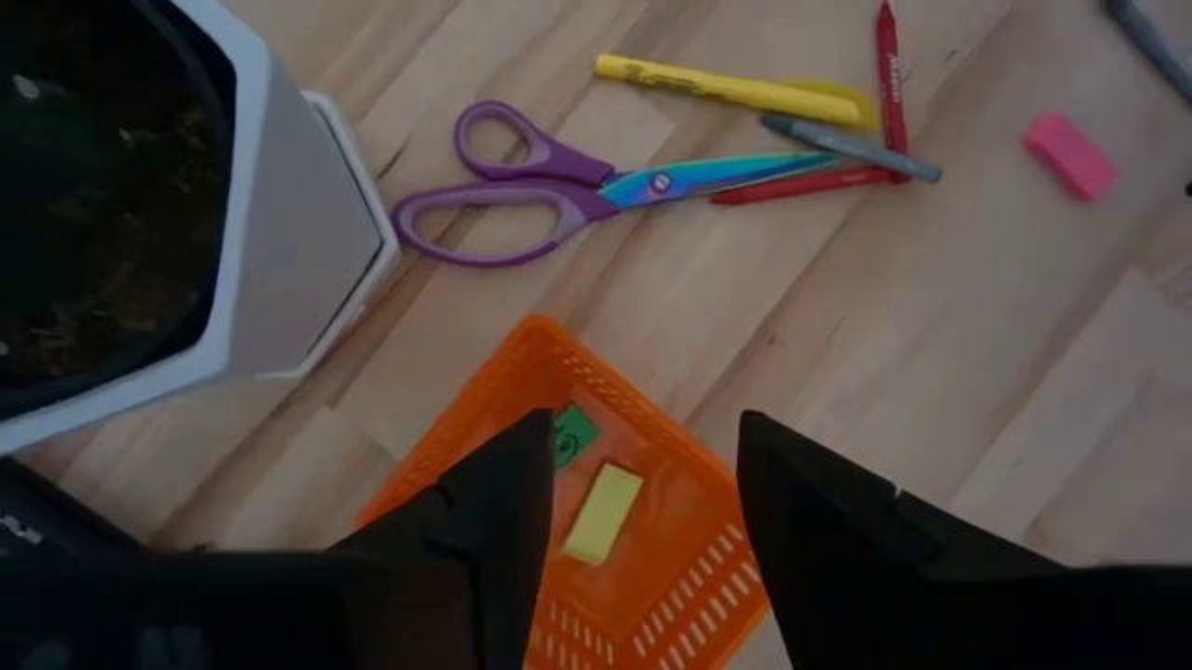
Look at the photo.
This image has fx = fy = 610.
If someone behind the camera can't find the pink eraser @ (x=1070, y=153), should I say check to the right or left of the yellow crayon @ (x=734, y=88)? right
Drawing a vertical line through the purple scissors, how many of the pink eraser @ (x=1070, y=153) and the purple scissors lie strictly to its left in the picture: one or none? none
